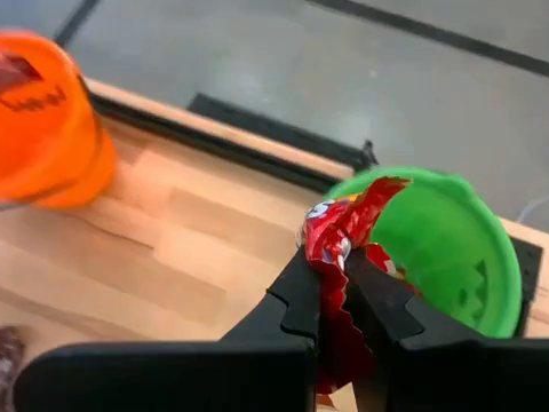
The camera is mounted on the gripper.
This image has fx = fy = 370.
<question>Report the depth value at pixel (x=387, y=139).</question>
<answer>Roughly 1351 millimetres from the viewpoint.</answer>
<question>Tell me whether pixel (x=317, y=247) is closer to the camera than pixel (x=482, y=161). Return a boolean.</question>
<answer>True</answer>
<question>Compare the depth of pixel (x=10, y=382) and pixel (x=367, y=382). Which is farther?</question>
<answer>I think pixel (x=10, y=382).</answer>
